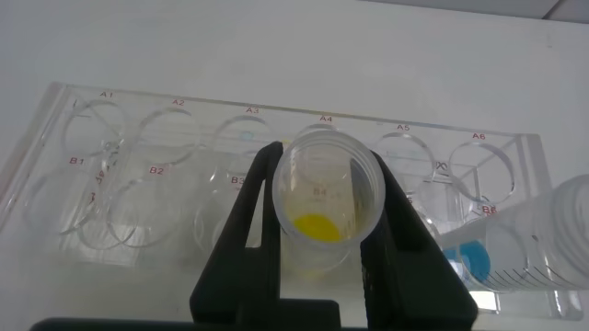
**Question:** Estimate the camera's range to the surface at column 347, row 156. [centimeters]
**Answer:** 9.8 cm from the camera.

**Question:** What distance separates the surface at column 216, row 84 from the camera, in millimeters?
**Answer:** About 239 mm.

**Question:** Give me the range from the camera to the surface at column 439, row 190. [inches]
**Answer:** That's 8.0 in.

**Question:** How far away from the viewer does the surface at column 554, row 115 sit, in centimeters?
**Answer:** Roughly 23.4 cm from the viewpoint.

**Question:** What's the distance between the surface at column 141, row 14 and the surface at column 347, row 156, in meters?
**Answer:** It's about 0.268 m.

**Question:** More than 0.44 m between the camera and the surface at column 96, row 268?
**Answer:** no

